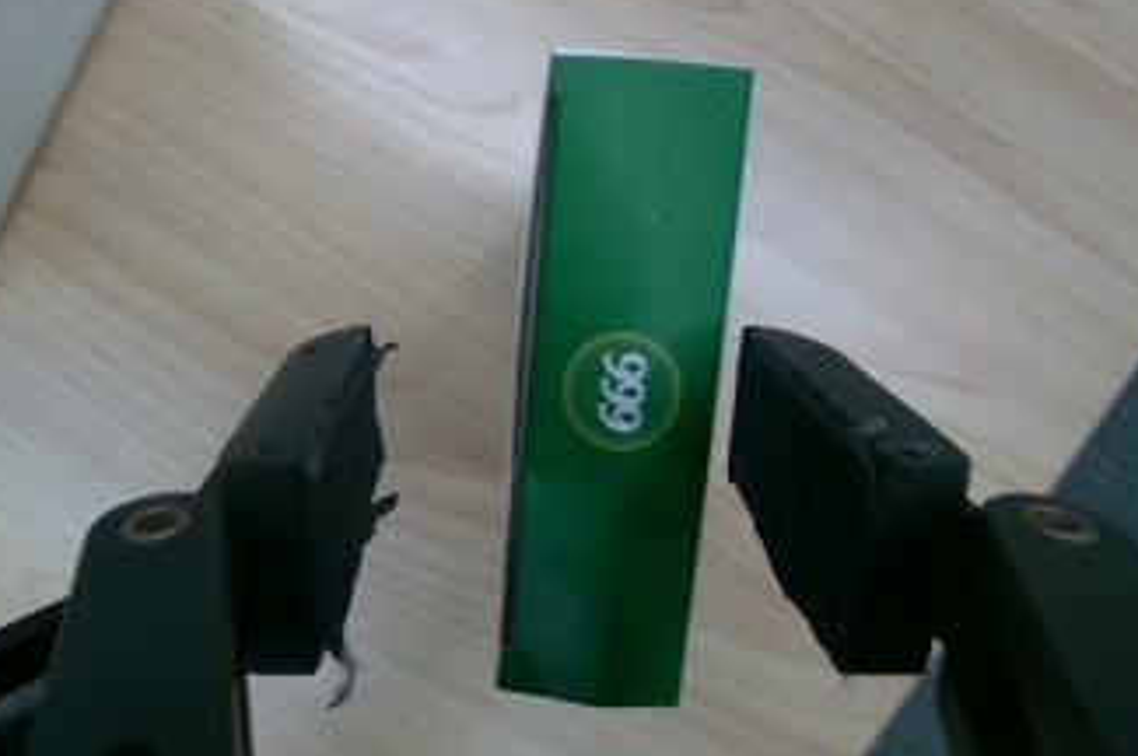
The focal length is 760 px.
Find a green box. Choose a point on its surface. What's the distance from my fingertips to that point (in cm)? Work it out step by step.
Where the fingertips would meet: pixel (555, 386), depth ≈ 11.2 cm
Green box: pixel (649, 117), depth ≈ 10.4 cm
Ahead = object depth − fingertip depth = 10.4 − 11.2 = -0.8 cm
Right of the fingertips ≈ 1.2 cm
Down from the fingertips ≈ -3.7 cm
Straight-line distance = √(ahead² + right² + down²) = √((-0.8)² + 1.2² + (-3.7)²) = 4.0 cm
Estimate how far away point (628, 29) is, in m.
0.24
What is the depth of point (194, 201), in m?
0.25
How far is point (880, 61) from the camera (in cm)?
23.7
